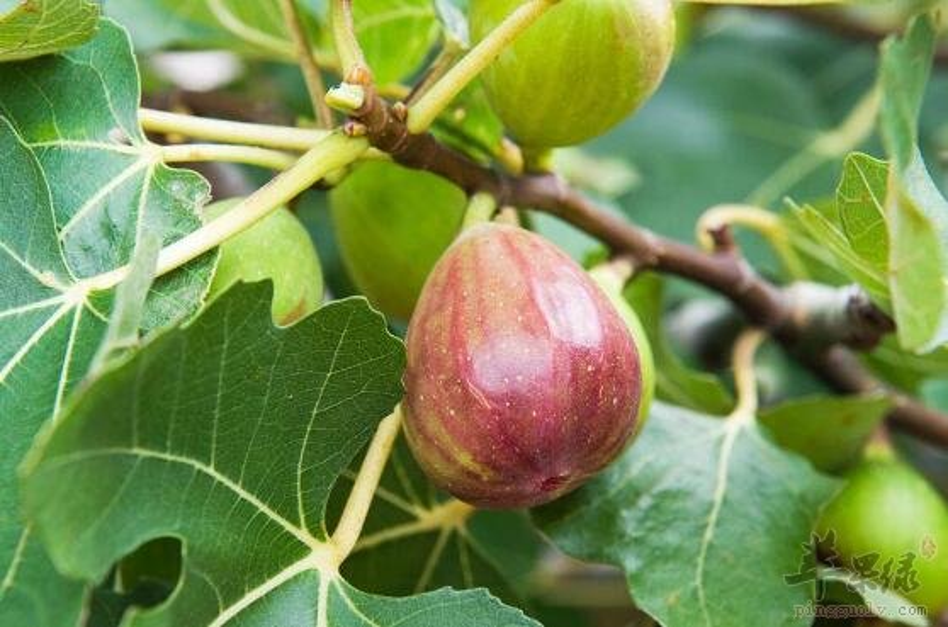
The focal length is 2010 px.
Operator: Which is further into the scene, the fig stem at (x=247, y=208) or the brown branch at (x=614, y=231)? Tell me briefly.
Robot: Farther: the brown branch
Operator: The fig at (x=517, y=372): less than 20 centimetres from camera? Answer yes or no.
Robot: No.
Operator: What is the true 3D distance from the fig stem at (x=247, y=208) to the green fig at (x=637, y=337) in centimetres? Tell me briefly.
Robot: 7.9 centimetres or so.
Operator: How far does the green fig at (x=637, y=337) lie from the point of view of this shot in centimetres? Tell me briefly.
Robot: Approximately 38.4 centimetres.
